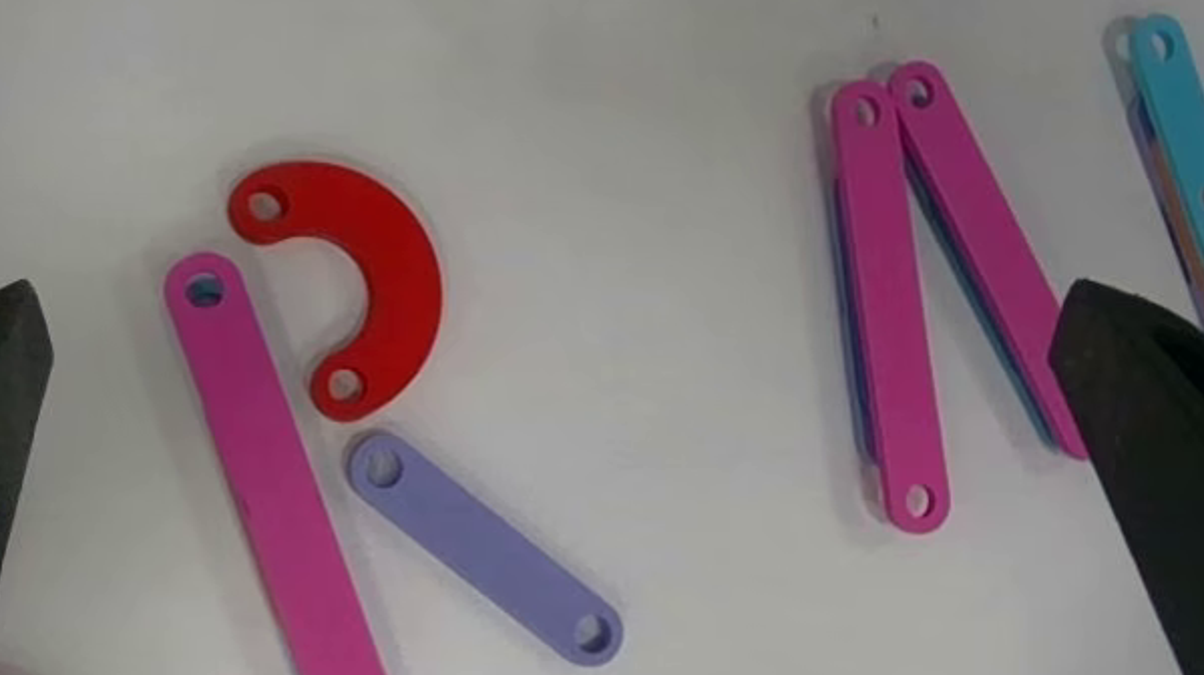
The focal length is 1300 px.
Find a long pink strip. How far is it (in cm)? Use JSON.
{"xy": [887, 310], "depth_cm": 36.7}
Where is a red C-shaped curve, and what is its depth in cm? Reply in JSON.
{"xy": [298, 199], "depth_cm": 33.5}
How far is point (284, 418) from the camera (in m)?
0.33
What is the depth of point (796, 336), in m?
0.37
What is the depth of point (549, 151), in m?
0.36
